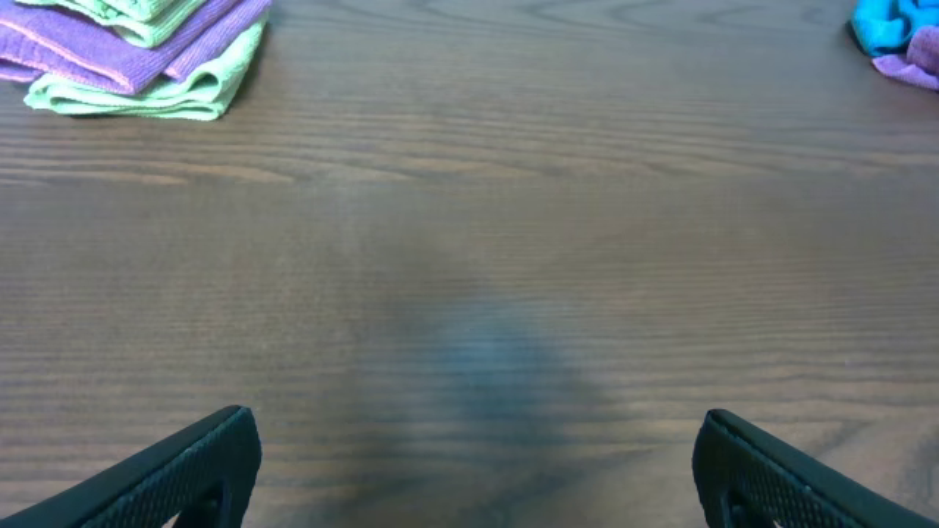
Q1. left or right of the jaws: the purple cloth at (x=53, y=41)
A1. left

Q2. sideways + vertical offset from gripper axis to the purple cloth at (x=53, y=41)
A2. Move the gripper 250 mm left and 68 mm up.

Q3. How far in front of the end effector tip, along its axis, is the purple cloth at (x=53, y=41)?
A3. I'd say 239 mm.

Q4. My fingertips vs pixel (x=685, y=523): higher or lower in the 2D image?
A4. In the 2D image, the fingertips appear higher than pixel (x=685, y=523).

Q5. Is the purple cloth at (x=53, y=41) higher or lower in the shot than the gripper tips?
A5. In the shot, the purple cloth at (x=53, y=41) appears higher than the gripper tips.

